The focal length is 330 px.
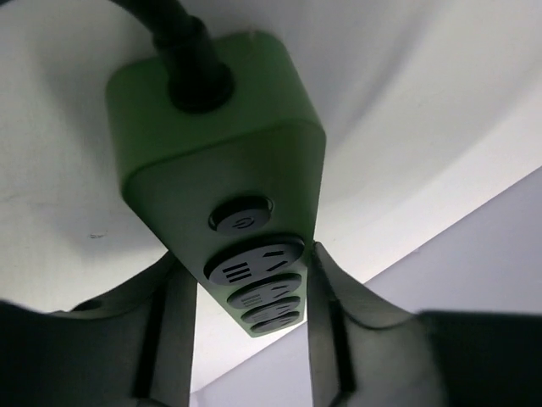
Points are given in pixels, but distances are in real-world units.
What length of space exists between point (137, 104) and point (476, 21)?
0.308 feet

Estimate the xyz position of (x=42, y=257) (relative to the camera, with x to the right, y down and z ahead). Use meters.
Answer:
(-0.085, 0.019, 0.123)

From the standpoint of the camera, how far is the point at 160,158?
61mm

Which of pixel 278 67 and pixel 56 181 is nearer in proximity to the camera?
pixel 278 67

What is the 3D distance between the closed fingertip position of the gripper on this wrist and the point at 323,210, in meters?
0.04

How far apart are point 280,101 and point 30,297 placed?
0.15 metres

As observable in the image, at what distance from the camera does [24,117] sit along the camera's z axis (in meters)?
0.07

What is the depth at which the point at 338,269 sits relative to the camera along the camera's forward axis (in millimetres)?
104

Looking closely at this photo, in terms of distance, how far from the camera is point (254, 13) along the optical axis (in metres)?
0.07

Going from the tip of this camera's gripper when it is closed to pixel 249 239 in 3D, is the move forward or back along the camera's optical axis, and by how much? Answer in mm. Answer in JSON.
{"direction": "back", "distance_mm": 53}

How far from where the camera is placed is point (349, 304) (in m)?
0.08

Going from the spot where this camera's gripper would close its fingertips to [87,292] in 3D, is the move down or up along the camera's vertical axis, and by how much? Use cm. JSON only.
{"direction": "down", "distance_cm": 2.4}

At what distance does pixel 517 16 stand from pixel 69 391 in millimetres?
140

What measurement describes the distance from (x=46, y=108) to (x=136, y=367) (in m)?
0.06

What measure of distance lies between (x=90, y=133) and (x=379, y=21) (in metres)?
0.08

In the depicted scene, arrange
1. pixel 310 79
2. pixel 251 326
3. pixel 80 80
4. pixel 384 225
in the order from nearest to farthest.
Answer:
1. pixel 80 80
2. pixel 310 79
3. pixel 251 326
4. pixel 384 225

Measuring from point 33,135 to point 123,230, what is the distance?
0.05 meters

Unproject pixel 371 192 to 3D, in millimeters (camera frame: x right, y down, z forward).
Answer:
(51, -6, 167)

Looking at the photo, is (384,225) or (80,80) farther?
(384,225)

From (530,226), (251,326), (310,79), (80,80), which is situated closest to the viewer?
(80,80)

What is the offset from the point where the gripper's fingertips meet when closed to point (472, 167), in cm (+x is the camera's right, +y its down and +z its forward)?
(11.7, -3.9, 3.1)

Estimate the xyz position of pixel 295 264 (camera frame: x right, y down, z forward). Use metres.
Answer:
(0.010, 0.022, 0.126)

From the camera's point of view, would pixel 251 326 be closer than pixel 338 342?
No

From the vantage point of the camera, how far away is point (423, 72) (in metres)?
0.10

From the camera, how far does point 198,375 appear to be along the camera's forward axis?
621mm

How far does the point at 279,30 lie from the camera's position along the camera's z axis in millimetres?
75

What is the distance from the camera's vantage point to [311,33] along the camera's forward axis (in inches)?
3.10
